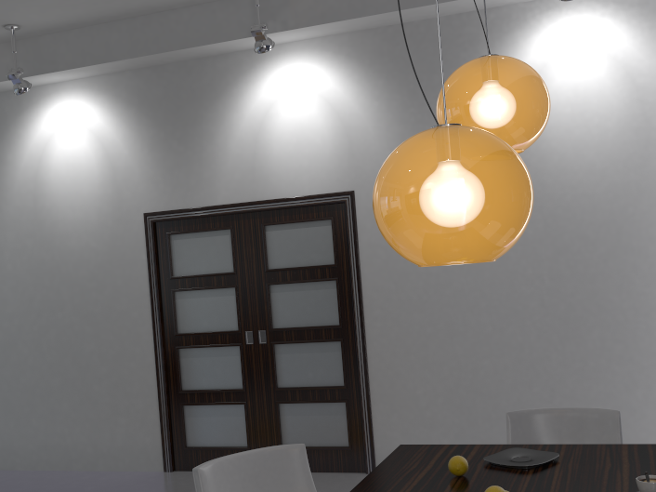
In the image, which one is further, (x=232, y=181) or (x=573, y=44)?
(x=232, y=181)

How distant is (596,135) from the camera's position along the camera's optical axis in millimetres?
5423

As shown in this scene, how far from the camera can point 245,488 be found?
3.31 meters

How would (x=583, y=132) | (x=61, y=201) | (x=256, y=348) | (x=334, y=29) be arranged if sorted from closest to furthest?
(x=583, y=132)
(x=334, y=29)
(x=256, y=348)
(x=61, y=201)

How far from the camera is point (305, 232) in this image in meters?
6.16

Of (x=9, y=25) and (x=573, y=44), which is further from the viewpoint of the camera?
(x=9, y=25)

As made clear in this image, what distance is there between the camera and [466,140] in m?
1.73

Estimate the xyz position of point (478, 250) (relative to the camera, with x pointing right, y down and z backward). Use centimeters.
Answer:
(32, 1, -173)

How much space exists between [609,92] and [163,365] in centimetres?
386

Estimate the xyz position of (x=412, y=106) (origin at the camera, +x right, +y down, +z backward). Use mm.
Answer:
(594, -984, -5837)

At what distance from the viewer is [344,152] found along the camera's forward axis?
6007mm

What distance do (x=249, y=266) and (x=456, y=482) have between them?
3.74 m

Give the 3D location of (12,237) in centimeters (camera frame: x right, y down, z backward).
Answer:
(-266, -7, -700)

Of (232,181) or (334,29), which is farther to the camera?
(232,181)

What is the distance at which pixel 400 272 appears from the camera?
5873 mm

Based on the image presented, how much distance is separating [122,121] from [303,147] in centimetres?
157

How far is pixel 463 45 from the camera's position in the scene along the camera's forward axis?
5714mm

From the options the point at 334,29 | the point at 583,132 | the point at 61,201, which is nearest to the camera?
the point at 583,132

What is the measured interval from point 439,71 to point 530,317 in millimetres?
1818

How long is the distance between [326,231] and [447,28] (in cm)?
167

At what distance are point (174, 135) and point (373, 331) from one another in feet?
7.20

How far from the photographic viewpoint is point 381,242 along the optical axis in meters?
5.92

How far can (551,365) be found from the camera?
18.1 feet
